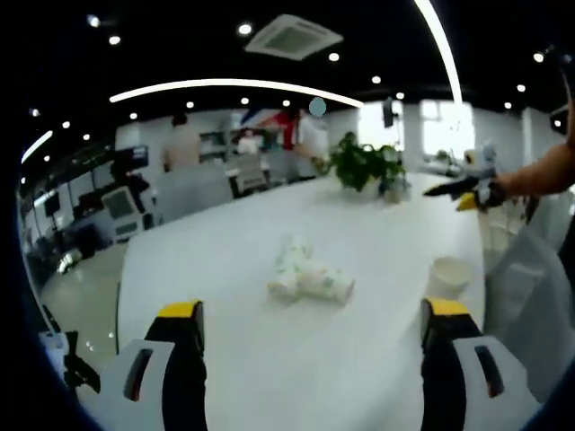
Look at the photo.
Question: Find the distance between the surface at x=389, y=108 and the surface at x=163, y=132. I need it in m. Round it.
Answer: 4.87 metres.

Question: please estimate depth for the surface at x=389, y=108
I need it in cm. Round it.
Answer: 179 centimetres.

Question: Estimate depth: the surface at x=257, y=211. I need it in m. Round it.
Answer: 0.87 metres.

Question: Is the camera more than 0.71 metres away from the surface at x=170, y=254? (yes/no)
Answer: No.

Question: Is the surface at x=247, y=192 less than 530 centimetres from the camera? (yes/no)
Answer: Yes.

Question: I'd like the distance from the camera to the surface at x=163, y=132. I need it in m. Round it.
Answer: 3.35 metres.

